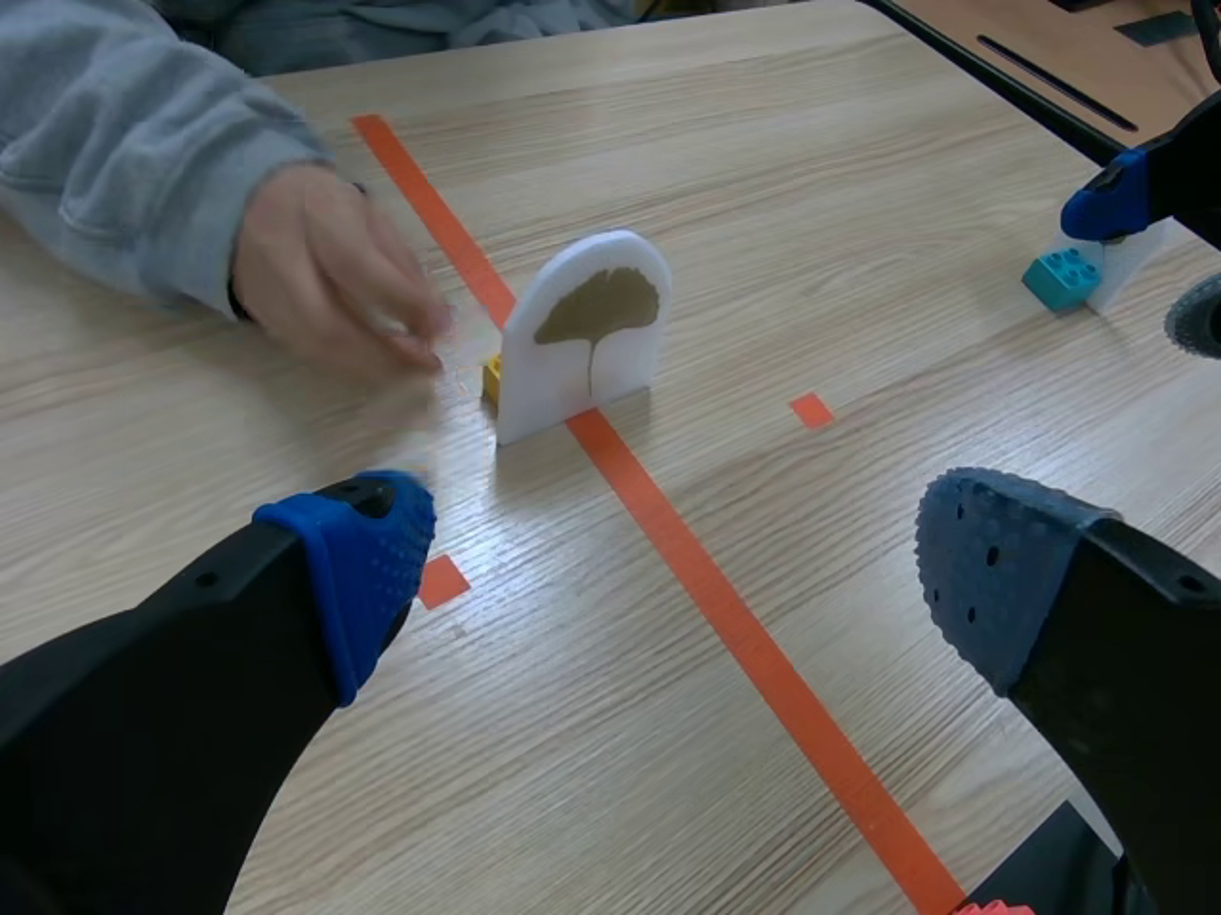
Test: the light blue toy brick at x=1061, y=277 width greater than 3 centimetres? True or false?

True.

